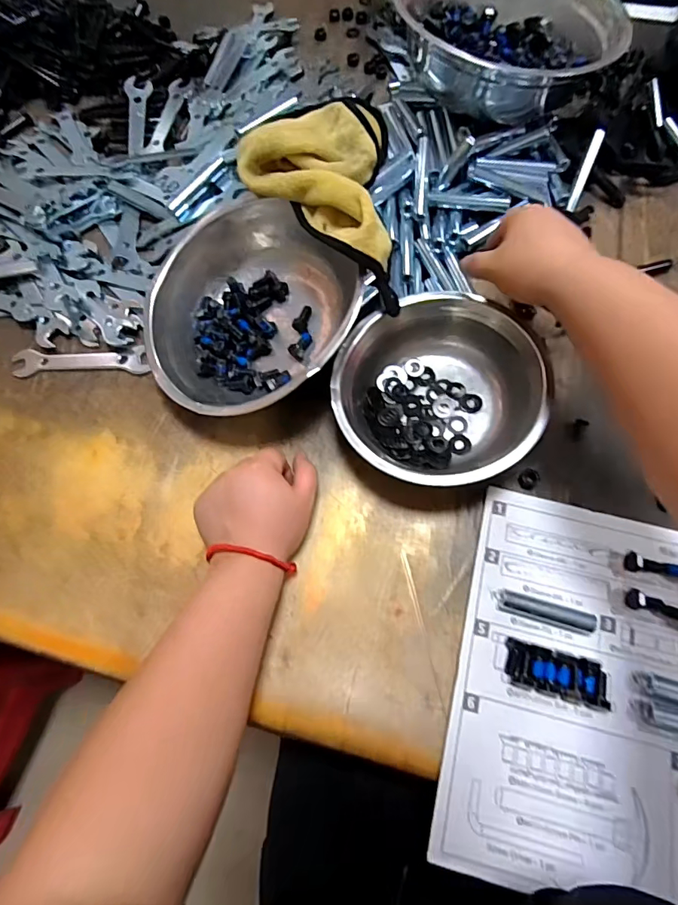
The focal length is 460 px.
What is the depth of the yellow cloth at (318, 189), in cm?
44.7
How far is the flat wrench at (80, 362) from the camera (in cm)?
49.2
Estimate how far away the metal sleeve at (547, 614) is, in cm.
37.7
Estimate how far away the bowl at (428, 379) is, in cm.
42.6
